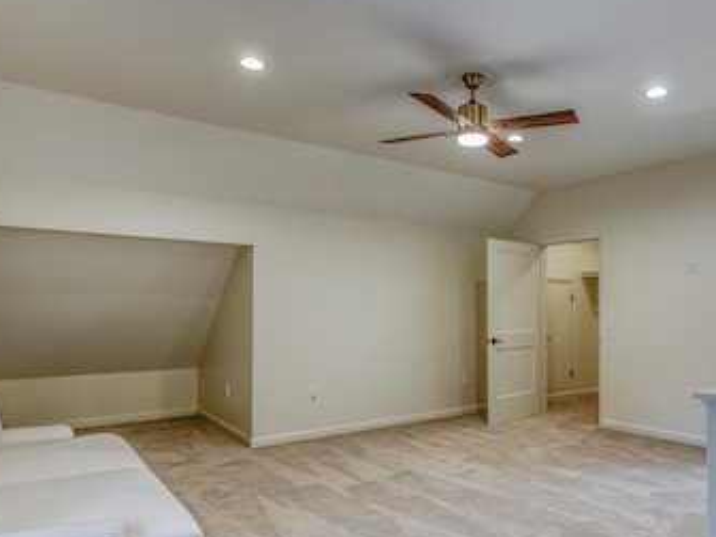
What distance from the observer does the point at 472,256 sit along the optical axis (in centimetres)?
654

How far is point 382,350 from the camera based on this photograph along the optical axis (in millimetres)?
5848

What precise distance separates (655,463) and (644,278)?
1.82 m

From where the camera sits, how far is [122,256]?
5.35m

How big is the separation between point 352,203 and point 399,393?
207 centimetres

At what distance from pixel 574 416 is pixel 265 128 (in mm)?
4413

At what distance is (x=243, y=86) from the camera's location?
367 cm

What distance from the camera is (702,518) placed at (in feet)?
9.10

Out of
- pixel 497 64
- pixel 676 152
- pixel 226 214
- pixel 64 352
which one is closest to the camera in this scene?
pixel 497 64

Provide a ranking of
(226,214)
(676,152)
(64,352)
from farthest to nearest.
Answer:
(64,352) → (226,214) → (676,152)

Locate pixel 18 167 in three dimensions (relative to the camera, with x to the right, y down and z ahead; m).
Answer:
(-2.27, -0.66, 4.54)

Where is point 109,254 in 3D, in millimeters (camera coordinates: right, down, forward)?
(-2029, -76, 5310)

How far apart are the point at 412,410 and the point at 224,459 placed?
2.04 metres

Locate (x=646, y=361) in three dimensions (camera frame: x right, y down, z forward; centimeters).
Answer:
(277, 88, 471)

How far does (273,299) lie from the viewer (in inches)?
210

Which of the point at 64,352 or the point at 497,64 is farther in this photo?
the point at 64,352

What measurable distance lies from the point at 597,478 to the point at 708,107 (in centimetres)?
272

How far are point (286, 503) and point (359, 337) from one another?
2.32m

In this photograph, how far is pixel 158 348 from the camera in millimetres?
6544

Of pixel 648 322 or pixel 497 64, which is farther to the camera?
pixel 648 322

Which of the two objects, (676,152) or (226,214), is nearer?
(676,152)

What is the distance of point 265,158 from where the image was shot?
191 inches

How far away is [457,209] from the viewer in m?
6.07
